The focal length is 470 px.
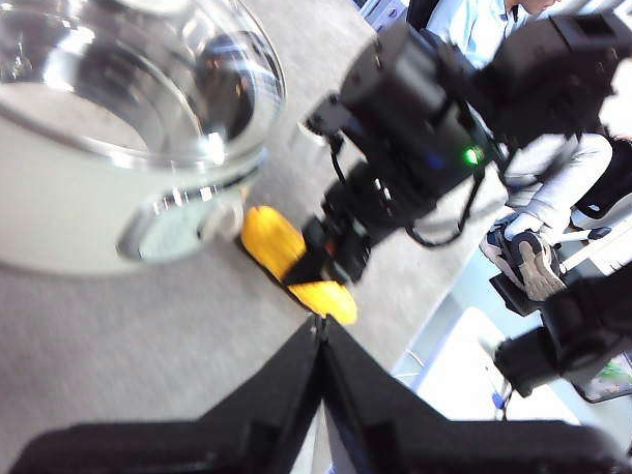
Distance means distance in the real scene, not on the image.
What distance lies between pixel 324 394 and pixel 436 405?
1.311ft

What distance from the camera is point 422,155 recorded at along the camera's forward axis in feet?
0.987

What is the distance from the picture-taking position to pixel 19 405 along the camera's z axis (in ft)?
0.896

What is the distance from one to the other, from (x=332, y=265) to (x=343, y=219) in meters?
0.040

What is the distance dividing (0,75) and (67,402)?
0.256 metres

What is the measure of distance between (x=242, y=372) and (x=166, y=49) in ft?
0.865

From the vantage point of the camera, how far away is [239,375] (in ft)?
1.194

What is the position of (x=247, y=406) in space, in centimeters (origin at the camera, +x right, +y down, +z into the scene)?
(-1.2, 3.0, 8.3)

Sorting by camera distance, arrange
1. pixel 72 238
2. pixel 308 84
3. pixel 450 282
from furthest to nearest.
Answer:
pixel 308 84 → pixel 450 282 → pixel 72 238

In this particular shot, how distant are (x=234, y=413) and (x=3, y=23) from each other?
376mm

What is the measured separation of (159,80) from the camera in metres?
0.398

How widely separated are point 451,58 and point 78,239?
0.799 feet

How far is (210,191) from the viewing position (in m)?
0.287

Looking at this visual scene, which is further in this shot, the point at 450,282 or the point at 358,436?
the point at 450,282

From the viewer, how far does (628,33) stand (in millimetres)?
250

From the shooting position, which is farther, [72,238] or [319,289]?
[319,289]

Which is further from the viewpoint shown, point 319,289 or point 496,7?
point 496,7

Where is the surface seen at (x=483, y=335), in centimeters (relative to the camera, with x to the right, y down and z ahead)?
(20.8, 12.3, 58.5)

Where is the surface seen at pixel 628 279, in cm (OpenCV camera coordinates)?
(31.2, 4.3, 47.0)

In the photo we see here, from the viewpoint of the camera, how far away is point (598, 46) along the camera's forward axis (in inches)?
9.63

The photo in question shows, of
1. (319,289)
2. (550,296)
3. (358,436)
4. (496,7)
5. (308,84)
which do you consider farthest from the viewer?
(496,7)

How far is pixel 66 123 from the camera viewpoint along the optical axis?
0.387m

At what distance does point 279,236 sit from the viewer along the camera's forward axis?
1.369 feet
